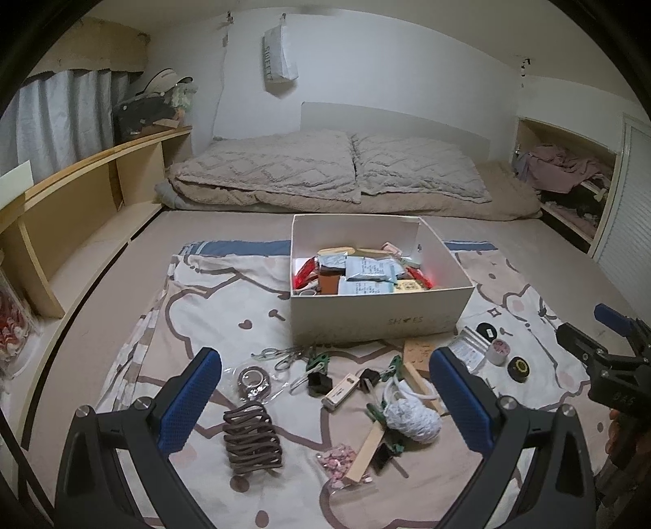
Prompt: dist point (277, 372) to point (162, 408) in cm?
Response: 27 centimeters

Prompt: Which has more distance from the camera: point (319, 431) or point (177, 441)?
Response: point (319, 431)

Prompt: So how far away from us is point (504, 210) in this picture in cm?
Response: 74 centimeters

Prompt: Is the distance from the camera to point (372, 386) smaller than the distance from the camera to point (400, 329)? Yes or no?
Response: yes

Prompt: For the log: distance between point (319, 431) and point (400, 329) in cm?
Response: 19 centimeters

